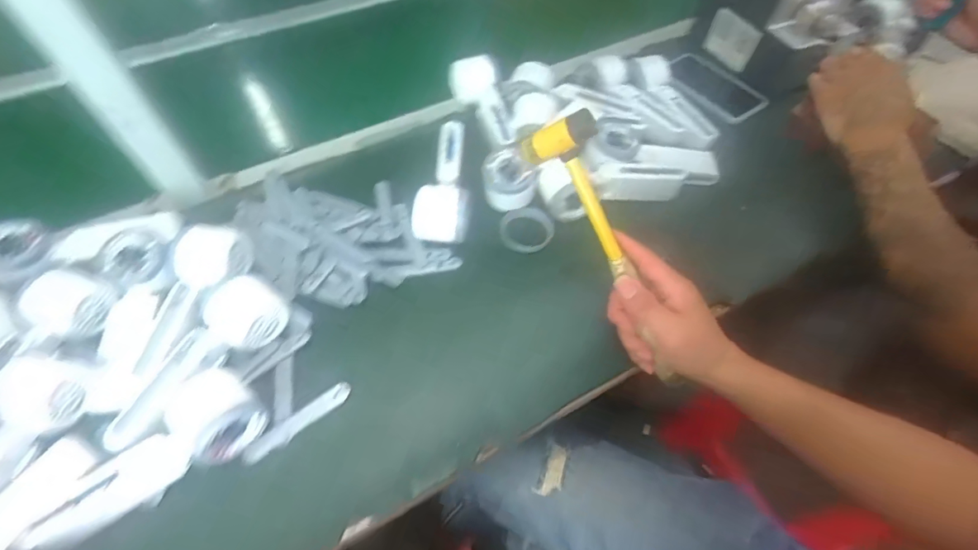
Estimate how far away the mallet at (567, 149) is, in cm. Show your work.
Opposite edges: (529, 136), (678, 377)
Actual size ≈ 24.7 cm
Size in the image = sqrt((678 - 529)^2 + (377 - 136)^2) = 283 px
Focal length ≈ 470 px
Depth = focal length * actual size / size in the image = 470 * 24.7 / 283 = 41.0 cm
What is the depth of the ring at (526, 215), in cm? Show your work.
Opposite edges: (499, 229), (554, 229)
Actual size ≈ 6.3 cm
Size in the image = 554 - 499 = 55 px
Depth = focal length * actual size / size in the image = 470 * 6.3 / 55 = 53.8 cm
